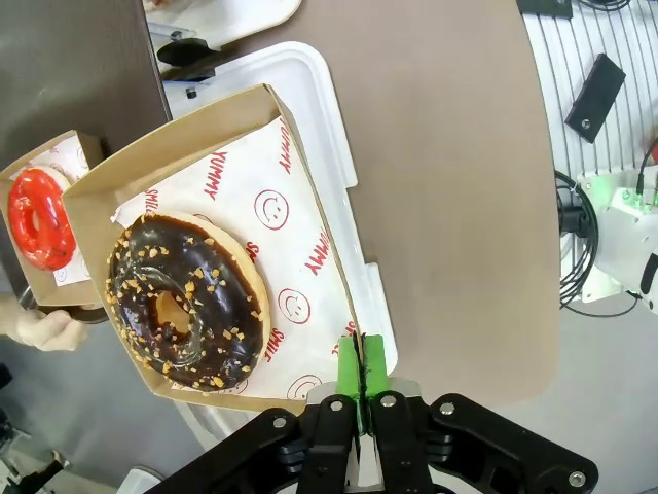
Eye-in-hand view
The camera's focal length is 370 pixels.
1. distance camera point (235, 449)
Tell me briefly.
Looking through the camera, point (235, 449) is about 8.7 centimeters away.
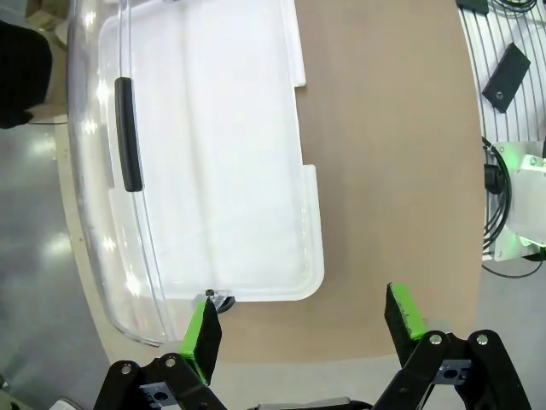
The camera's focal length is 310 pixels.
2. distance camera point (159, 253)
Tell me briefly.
Looking through the camera, point (159, 253) is about 44.8 centimeters away.
